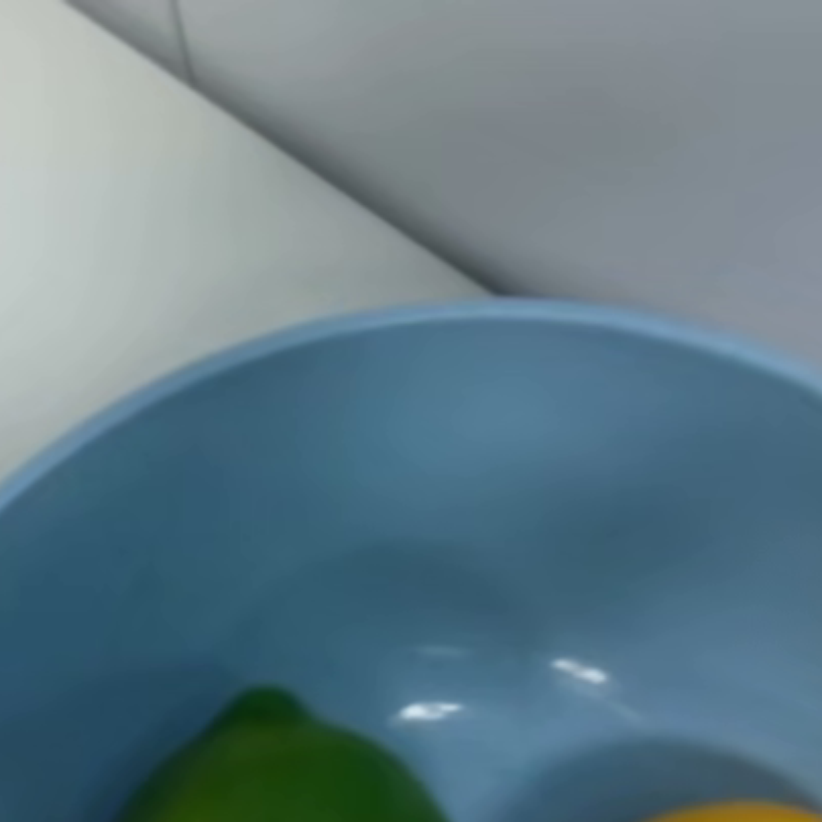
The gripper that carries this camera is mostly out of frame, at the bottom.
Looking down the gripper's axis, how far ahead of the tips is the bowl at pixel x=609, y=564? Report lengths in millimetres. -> 104 mm
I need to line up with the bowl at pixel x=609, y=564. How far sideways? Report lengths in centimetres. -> 4.5 cm right
